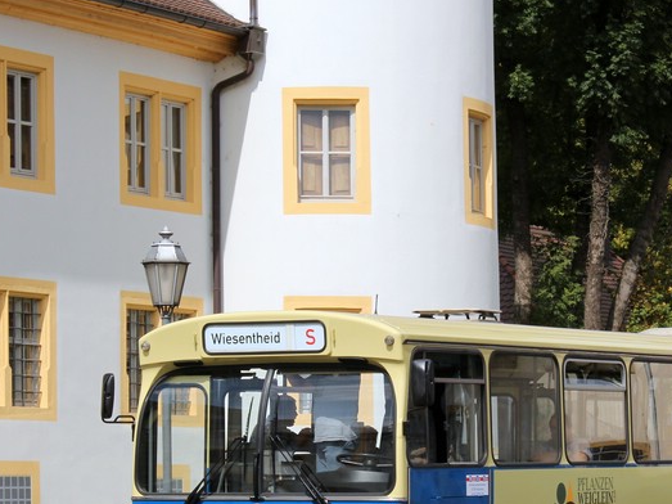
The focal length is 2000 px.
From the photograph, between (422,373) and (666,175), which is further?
(666,175)

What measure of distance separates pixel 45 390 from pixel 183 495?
11442 mm

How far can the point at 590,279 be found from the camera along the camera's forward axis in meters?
40.8

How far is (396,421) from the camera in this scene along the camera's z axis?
1571cm

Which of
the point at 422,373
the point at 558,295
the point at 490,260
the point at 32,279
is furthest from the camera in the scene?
the point at 558,295

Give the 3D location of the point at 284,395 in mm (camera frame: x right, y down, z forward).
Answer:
(-414, 1154, 16114)

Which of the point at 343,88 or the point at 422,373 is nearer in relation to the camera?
the point at 422,373

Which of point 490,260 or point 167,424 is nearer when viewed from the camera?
point 167,424

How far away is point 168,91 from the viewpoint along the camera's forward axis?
3067 centimetres

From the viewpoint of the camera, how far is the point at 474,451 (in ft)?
54.5

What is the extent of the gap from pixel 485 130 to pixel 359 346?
58.0ft

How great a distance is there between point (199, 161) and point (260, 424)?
1541cm

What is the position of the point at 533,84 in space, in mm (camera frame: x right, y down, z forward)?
(3897, -3303, 39377)

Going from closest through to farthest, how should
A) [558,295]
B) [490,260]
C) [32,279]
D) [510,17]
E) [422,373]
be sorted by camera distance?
[422,373]
[32,279]
[490,260]
[510,17]
[558,295]

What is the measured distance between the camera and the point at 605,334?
742 inches

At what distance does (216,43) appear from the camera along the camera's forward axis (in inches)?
1231

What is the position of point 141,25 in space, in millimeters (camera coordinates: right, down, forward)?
(-2863, -3349, 29853)

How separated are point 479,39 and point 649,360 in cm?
1421

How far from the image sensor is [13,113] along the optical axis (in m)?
27.8

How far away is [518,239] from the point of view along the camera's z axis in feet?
140

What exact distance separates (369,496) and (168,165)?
15.7 m

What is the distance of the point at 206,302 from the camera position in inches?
1220

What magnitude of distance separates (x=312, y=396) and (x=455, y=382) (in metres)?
1.25
